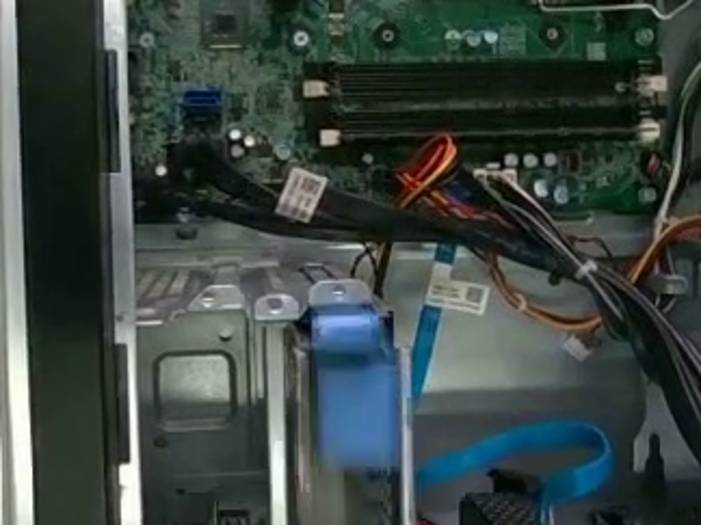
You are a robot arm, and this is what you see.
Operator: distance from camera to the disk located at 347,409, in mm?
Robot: 244 millimeters
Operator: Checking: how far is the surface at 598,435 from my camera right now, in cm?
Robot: 27.4 centimeters
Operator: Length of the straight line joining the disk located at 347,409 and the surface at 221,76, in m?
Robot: 0.180 meters
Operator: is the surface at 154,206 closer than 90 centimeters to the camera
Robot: Yes
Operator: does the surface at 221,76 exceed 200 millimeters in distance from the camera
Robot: Yes
